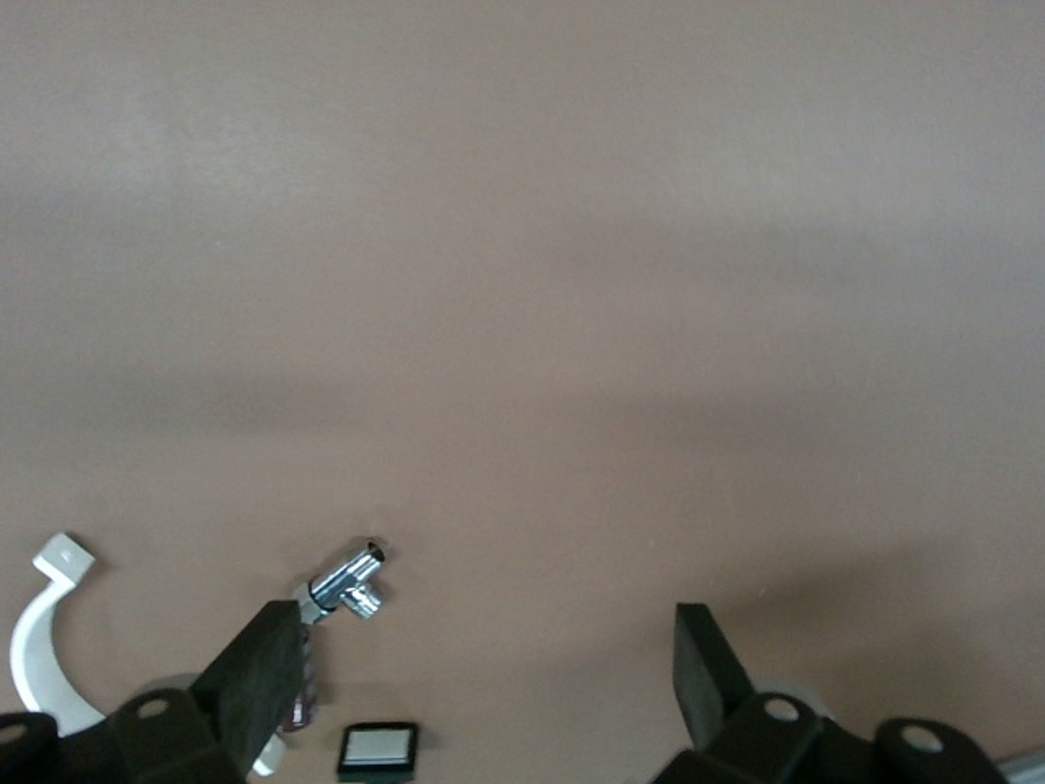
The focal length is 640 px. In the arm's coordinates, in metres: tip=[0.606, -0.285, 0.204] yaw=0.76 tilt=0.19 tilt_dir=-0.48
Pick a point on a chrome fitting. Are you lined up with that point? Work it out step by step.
Chrome fitting: at (350, 577)
Where the gripper would land: (485, 410)
Gap right in the image: about -0.084 m
Gap up in the image: about -0.094 m
Image right, in the arm's axes = (cos(yaw), sin(yaw)) = (cos(0.76), sin(0.76)) = (0.725, 0.689)
Image up, in the arm's axes = (-sin(yaw), cos(yaw)) = (-0.689, 0.725)
Move = gap right * image right + gap up * image up = -0.084 * (0.725, 0.689) + (-0.094) * (-0.689, 0.725) = (0.004, -0.126) m
Goal = tip + move = (0.606, -0.285) + (0.004, -0.126) = (0.610, -0.411) m
Distance to move = sqrt(0.004^2 + (-0.126)^2) = 0.126 m
Lined up (within 0.02 m)? 0.126 >= 0.02, so no
